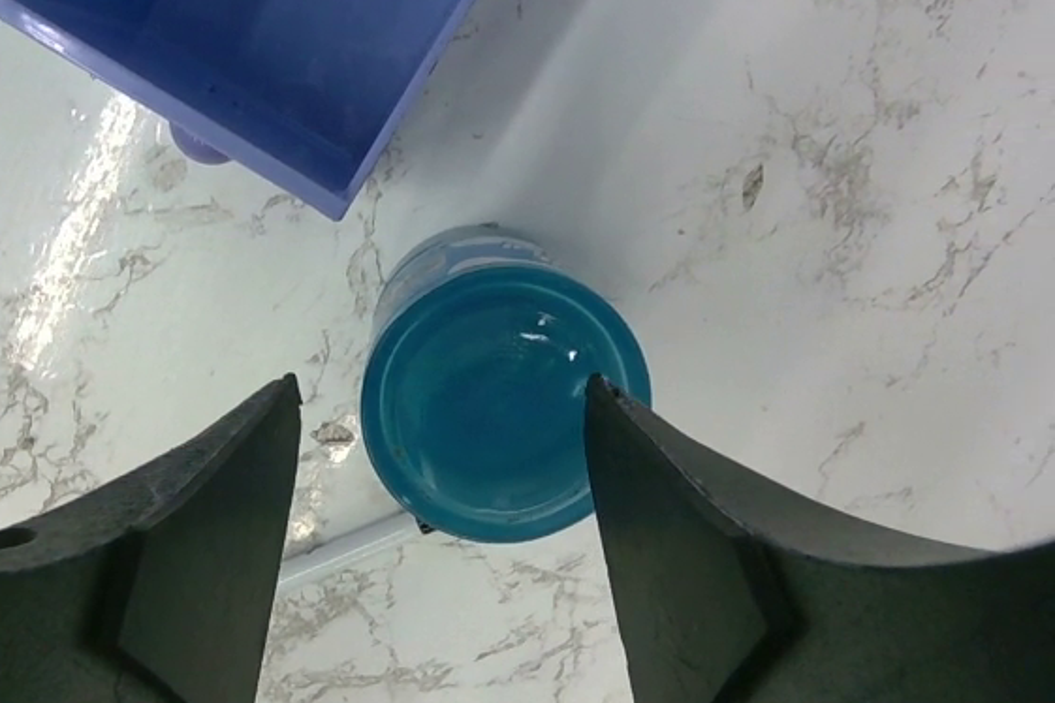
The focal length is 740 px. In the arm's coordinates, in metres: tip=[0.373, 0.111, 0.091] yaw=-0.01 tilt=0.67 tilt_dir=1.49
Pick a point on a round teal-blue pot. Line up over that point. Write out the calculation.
Round teal-blue pot: pixel (501, 408)
Going straight down, the gripper lands at: (438, 383)
Gap right in the picture ≈ 0.014 m
Gap up in the picture ≈ -0.006 m
Picture right, in the arm's axes = (cos(yaw), sin(yaw)) = (cos(-0.01), sin(-0.01)) = (1.000, -0.010)
Picture up, in the arm's axes = (-sin(yaw), cos(yaw)) = (0.010, 1.000)
Move = gap right × picture right + gap up × picture up = 0.014 × (1.000, -0.010) + (-0.006) × (0.010, 1.000) = (0.014, -0.006) m
Target = tip + move = (0.373, 0.111) + (0.014, -0.006) = (0.387, 0.105) m
Length of the move = √(0.014² + (-0.006)²) = 0.015 m
Lined up before moving (within 0.02 m)? 0.015 < 0.02, so yes
